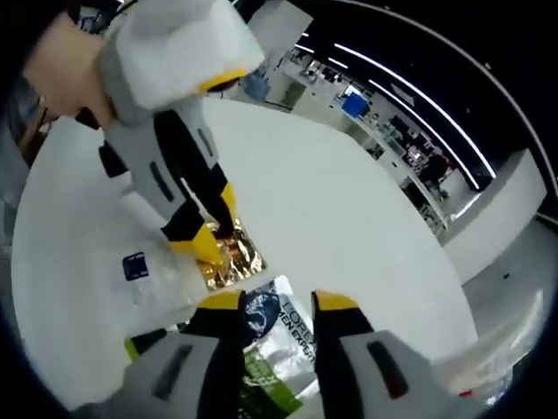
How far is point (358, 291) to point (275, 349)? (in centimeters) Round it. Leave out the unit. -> 14
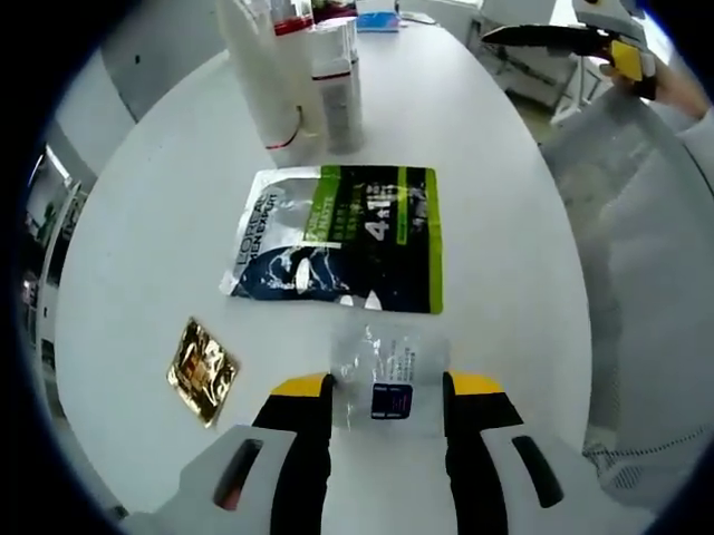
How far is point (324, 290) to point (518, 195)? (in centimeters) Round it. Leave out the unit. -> 18
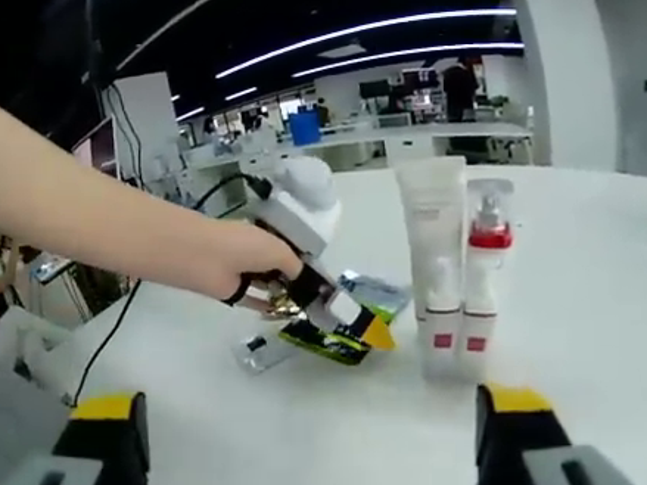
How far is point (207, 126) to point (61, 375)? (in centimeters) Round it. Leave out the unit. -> 584
